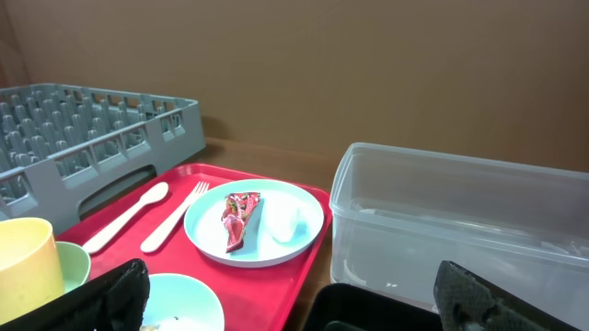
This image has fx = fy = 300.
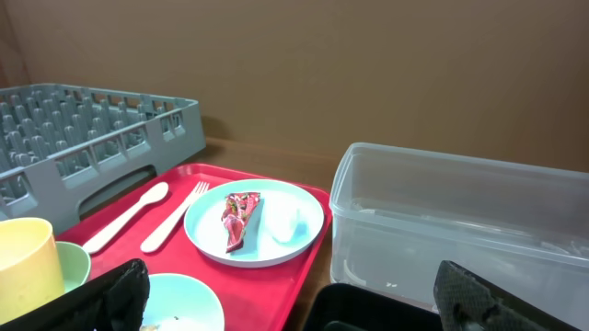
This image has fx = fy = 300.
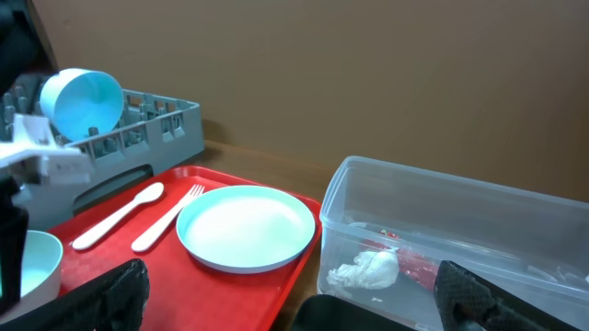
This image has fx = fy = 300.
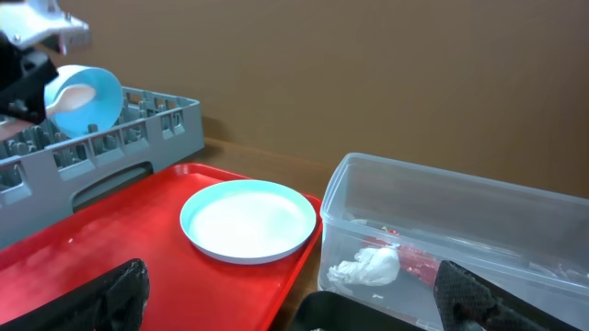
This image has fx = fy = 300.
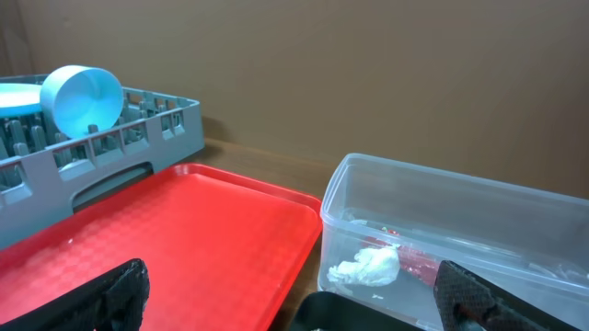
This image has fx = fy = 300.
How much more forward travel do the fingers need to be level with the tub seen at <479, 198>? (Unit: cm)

26.4 cm

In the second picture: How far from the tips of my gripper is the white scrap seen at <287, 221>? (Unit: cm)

30.9 cm

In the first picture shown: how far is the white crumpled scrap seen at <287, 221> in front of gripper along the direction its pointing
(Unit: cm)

26.0 cm

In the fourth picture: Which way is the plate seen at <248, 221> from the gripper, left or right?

Left

